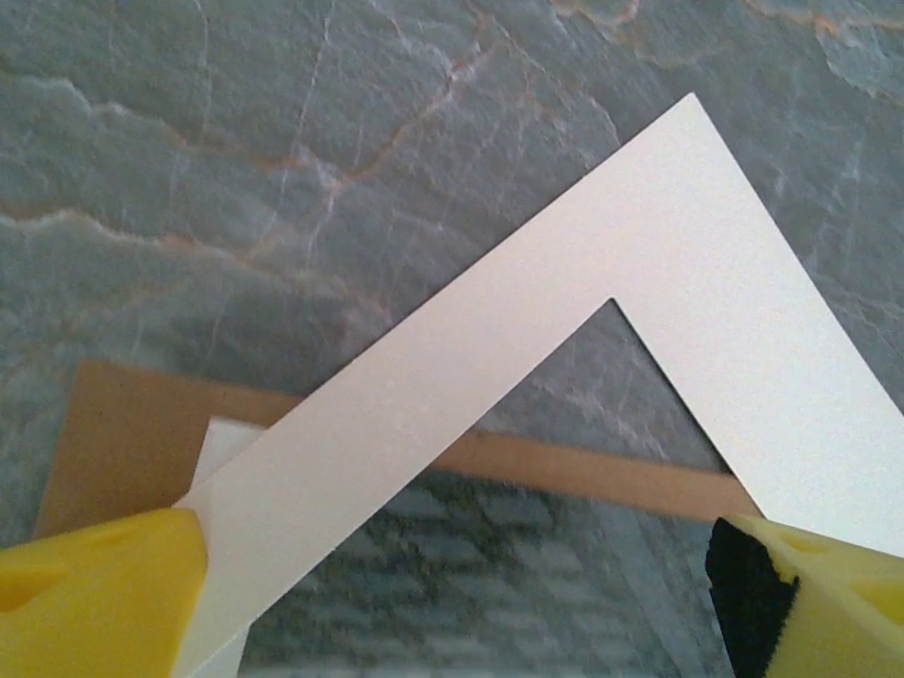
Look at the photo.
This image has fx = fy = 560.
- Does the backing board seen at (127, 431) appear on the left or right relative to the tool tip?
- left
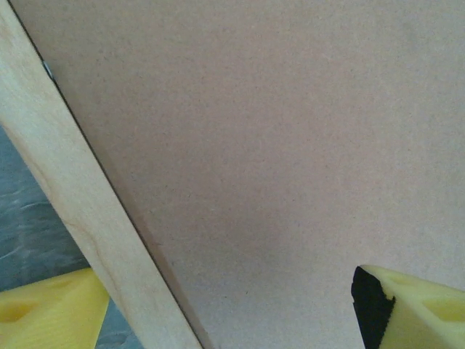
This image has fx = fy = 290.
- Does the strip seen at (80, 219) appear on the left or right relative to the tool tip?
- left
